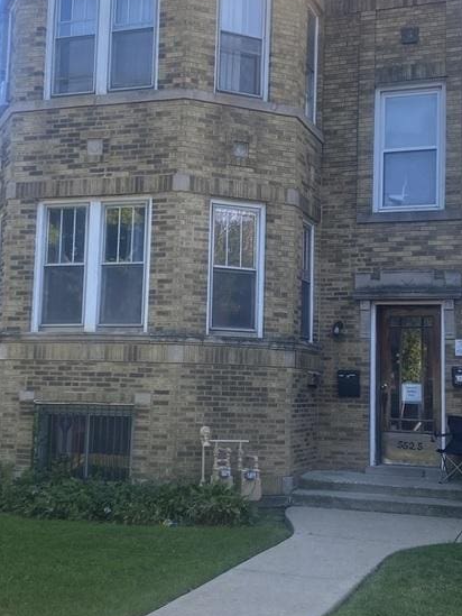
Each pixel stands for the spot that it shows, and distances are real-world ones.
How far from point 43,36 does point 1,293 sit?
342cm

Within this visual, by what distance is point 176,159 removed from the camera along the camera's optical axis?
11.2m

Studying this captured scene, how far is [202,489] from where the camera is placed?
10202 millimetres

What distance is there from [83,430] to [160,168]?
3.34 metres

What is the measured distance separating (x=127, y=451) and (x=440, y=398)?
13.2 ft

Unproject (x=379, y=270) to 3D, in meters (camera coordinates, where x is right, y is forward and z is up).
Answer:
(1.96, 12.13, 0.49)

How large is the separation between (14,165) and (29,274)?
1441mm

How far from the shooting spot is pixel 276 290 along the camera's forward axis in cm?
1147

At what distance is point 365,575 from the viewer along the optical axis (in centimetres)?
750

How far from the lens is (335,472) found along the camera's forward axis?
39.2ft

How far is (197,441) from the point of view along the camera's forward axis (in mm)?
10959

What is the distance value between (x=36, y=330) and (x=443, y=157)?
574 centimetres

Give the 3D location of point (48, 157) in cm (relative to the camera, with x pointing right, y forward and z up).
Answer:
(-233, 1189, 193)

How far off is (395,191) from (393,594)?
6.83 metres

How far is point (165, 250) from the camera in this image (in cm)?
1115

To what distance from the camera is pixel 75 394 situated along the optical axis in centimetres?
1136

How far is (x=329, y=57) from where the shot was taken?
12955 millimetres

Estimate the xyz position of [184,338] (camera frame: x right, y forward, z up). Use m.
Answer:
(-0.55, 11.00, -0.36)
